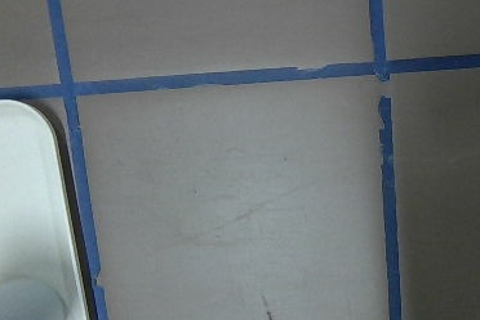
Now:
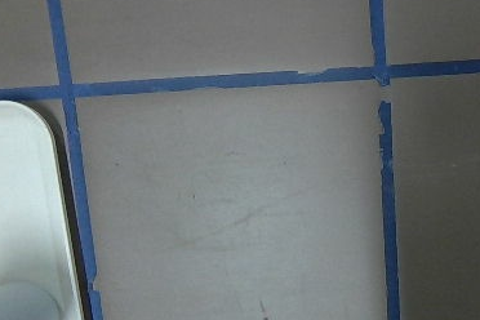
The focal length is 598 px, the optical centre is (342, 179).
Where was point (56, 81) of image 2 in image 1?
[56, 80]
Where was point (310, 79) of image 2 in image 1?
[310, 75]
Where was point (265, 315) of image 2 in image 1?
[267, 309]
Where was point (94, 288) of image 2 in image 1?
[98, 284]
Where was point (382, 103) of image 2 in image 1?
[382, 99]
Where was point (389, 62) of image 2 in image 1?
[388, 58]
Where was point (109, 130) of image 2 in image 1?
[110, 128]
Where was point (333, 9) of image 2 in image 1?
[332, 5]
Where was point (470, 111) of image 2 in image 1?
[470, 105]
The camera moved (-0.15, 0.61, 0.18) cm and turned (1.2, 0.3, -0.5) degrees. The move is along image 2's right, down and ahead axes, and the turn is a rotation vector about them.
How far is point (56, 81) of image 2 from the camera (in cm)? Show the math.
Match in image 1: (56, 80)
Lens distortion: small
Without the rotation = (56, 80) rotated by (-1.2, -0.3, 0.5) degrees = (54, 90)
Shift in y = 90 − 81 = 9 px, too small to triangulate
Depth by eye ≈ 45.6 cm
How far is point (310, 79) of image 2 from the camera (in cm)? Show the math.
Match in image 1: (310, 75)
Lens distortion: small
Without the rotation = (310, 75) rotated by (-1.2, -0.3, 0.5) degrees = (308, 88)
Shift in y = 88 − 79 = 9 px, too small to triangulate
Depth by eye ≈ 45.1 cm
